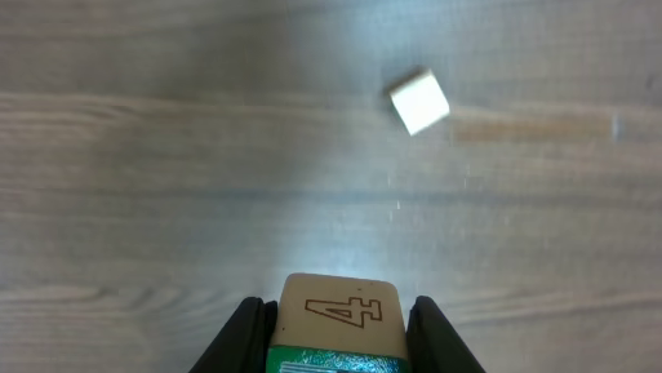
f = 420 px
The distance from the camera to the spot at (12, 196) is 31.9cm.
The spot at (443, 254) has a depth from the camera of 35.2cm.
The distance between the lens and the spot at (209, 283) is 35.4cm.
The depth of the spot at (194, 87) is 29.5cm.
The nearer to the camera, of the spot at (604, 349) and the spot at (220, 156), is the spot at (220, 156).
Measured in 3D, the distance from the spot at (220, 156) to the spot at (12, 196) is 16.6cm.
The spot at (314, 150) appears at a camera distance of 31.5cm.
